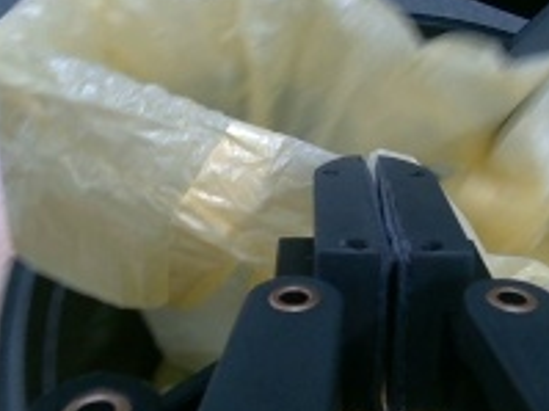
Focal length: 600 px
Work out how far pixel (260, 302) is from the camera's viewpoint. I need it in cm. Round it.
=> 8 centimetres
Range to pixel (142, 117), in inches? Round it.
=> 5 inches
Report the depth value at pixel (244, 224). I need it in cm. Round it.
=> 14 centimetres
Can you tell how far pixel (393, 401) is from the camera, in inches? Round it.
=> 4 inches
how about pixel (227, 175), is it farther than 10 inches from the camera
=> no
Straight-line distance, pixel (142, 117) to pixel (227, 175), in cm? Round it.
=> 2 centimetres
